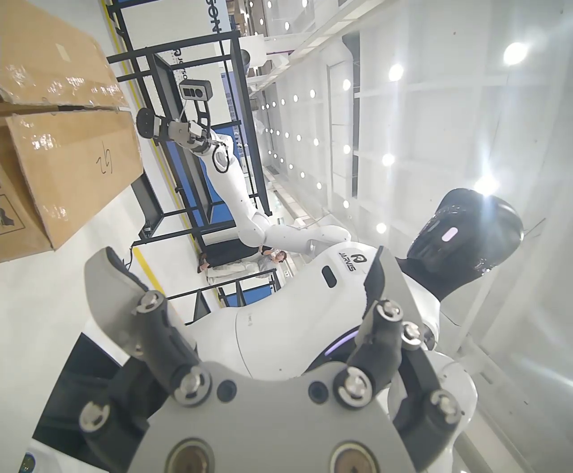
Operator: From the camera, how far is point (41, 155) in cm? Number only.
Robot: 18.9
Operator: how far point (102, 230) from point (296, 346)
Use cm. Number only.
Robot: 54.4
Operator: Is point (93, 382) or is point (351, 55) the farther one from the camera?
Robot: point (351, 55)
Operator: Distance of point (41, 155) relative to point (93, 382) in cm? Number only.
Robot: 79.0
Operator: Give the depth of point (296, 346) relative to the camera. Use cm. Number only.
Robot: 46.0
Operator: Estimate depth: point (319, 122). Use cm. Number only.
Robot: 607.3
